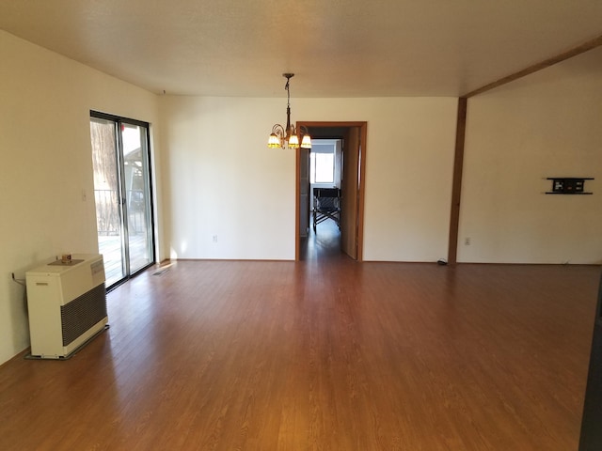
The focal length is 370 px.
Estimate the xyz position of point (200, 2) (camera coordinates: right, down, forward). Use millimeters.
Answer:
(-601, -1340, 2209)

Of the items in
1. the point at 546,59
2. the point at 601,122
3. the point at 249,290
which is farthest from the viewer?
the point at 601,122

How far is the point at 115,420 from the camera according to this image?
2.11 m

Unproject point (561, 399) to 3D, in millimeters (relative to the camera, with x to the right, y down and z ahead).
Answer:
(1647, 1105, 2332)

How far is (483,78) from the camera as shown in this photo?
4176 millimetres

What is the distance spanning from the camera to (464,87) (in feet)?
15.4

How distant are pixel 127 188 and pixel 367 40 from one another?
11.2 ft

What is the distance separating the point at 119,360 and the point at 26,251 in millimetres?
1145

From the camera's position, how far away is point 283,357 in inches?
111

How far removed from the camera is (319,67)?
3635 mm

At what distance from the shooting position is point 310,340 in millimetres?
3100

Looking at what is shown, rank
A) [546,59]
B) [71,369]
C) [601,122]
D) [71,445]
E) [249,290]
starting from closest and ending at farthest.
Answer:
[71,445], [71,369], [546,59], [249,290], [601,122]

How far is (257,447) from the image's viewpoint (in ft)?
6.31

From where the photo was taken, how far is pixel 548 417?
7.11ft

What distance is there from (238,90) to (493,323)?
407cm

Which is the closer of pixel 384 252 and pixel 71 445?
pixel 71 445

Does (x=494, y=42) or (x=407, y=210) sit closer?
(x=494, y=42)

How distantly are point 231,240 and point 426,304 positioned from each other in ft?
9.93

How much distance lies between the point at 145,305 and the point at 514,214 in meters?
5.21

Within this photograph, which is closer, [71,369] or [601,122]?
[71,369]

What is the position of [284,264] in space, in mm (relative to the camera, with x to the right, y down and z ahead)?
(-248, 588, 5547)

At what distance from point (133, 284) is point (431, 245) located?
4.23m

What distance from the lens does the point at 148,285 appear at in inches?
179
